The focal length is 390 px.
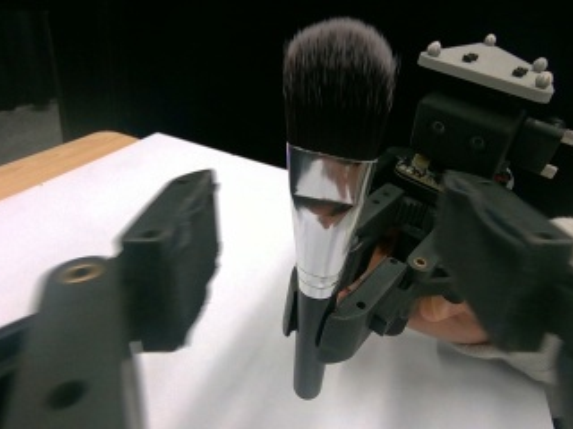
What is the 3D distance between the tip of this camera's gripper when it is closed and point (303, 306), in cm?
3.2

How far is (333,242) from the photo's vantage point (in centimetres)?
9.4

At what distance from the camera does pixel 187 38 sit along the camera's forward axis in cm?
104.8

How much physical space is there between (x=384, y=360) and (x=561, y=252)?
23.6cm

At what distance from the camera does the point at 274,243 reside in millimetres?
389

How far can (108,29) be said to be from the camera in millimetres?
1170

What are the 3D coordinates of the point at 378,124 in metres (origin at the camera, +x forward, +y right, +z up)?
(0.079, 0.019, 0.018)

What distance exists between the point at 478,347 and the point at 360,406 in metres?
0.085

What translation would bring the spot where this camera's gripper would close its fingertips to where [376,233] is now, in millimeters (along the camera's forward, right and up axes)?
(71, 33, -13)

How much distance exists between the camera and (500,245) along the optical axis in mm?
75

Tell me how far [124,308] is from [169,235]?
1.6 cm

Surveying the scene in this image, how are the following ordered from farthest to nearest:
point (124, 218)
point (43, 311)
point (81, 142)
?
point (81, 142), point (124, 218), point (43, 311)

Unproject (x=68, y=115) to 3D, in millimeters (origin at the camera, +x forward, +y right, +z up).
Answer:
(1306, -718, 329)

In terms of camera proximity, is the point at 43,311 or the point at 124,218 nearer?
the point at 43,311

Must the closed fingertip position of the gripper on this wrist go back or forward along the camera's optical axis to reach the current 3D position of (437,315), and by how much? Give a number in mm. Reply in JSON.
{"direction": "forward", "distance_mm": 66}

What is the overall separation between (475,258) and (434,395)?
216mm

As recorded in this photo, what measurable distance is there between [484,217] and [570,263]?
0.058 ft

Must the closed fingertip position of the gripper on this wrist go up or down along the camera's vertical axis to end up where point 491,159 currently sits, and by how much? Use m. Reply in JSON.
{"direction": "up", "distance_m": 0.020}

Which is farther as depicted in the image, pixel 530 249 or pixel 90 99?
pixel 90 99

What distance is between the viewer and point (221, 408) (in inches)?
9.27

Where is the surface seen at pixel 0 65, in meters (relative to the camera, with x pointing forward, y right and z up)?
(2.030, -1.459, 0.765)

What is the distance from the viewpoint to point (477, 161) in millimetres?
175

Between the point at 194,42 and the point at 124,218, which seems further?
the point at 194,42

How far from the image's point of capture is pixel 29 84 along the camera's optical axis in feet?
7.224

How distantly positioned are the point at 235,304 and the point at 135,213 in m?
0.163

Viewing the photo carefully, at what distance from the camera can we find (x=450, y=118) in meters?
0.174

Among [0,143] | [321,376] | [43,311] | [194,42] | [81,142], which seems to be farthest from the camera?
[0,143]
